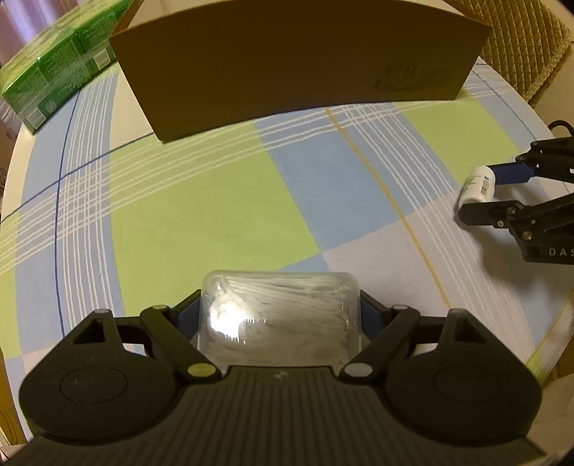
From the camera's point of view, is the brown box located at (297, 72) more than 33cm away? Return JSON. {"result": false}
does the camera sit more than 10cm from pixel (504, 332)
Return JSON. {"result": true}
Between the brown box located at (297, 72) and pixel (343, 145), how far is it? Use cm. Return JSON. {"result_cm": 7.1}
Distance of pixel (111, 99) from the lens? Use cm. Return JSON. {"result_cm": 23.9}
